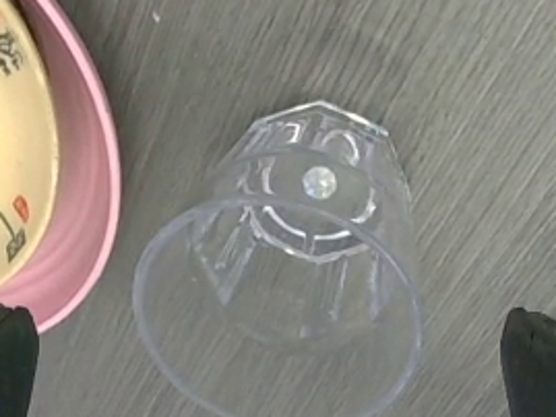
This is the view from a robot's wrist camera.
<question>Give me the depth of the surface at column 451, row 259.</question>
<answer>311 mm</answer>
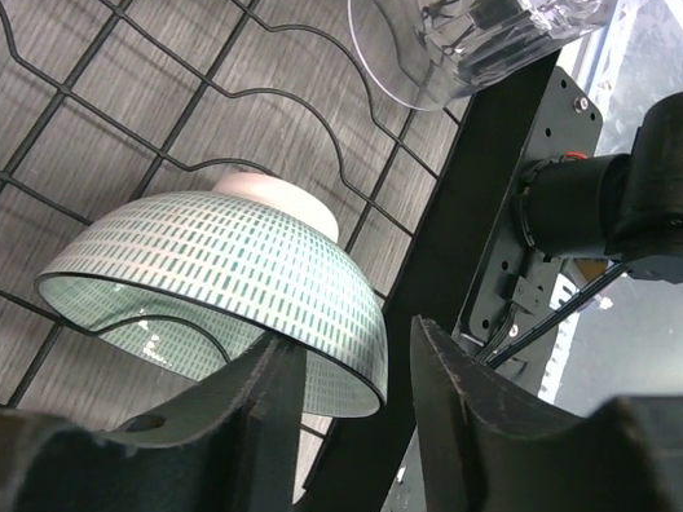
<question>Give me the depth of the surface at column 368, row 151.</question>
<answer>272 mm</answer>
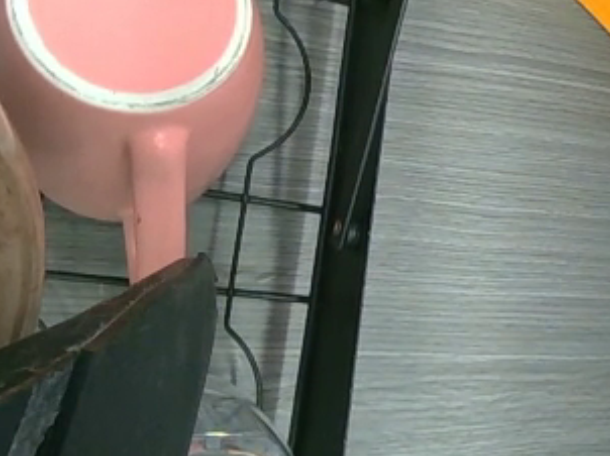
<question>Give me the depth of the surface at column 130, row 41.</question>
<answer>200 mm</answer>
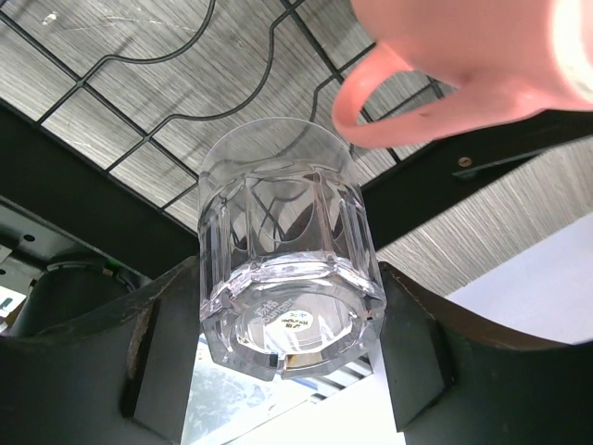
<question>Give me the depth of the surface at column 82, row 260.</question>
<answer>239 mm</answer>
